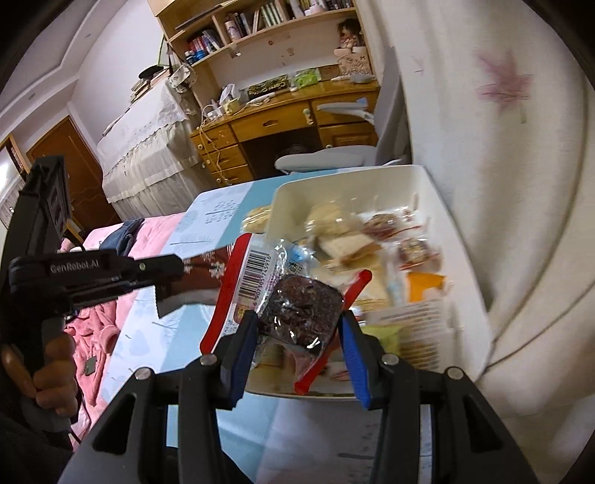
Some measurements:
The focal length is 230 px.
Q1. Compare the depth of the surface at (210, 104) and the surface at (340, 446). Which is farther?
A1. surface at (210, 104)

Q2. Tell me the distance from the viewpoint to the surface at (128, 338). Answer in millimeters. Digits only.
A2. 381

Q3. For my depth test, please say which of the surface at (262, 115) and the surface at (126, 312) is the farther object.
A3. surface at (262, 115)

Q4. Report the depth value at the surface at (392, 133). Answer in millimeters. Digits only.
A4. 488

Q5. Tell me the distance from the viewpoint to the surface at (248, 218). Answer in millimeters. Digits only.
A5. 437

